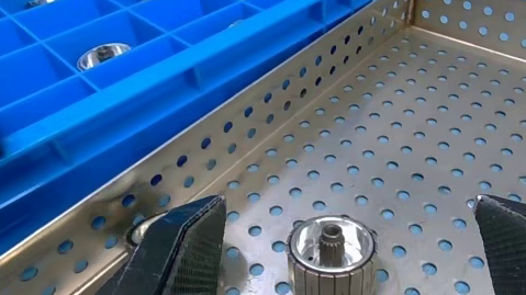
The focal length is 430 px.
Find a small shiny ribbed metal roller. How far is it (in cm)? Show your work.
Position in the image: (331, 248)
Endpoints: (289, 265), (373, 265)
Apparent span = 373 − 289 = 84 px
Physical span ≈ 3.1 cm
Distance from the camera = focal length × physical span ÷ apparent span = 430 × 3.1 ÷ 84 = 15.9 cm
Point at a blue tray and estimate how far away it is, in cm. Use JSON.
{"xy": [71, 127], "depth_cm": 16.9}
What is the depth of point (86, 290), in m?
0.188
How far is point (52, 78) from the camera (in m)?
0.259
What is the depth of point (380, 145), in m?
0.240
